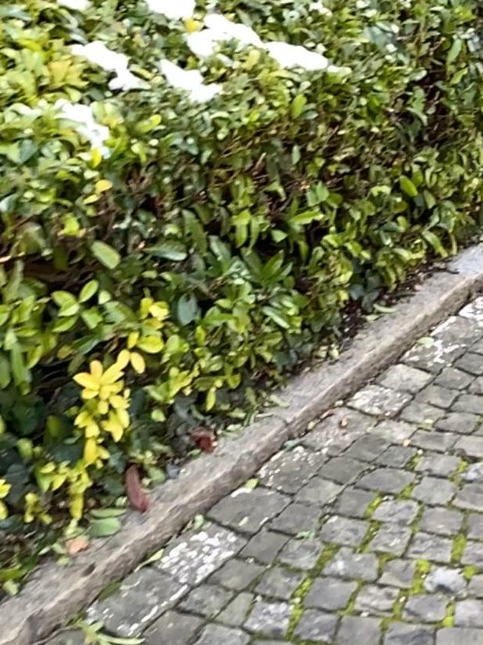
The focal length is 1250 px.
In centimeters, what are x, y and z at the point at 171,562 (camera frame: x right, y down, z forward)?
(-15, 50, 259)

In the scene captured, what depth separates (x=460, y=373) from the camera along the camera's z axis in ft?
10.9

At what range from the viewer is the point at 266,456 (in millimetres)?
2948

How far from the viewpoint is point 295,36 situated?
3271 mm

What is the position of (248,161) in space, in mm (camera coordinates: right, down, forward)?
(16, -388, 3017)

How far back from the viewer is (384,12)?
3555 millimetres

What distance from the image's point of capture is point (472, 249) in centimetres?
406

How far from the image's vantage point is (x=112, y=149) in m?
2.61

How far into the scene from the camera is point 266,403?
10.3ft

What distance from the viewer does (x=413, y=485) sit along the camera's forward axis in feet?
9.33

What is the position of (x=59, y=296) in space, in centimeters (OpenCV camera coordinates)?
(-37, -5, 250)

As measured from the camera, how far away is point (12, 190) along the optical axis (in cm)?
240
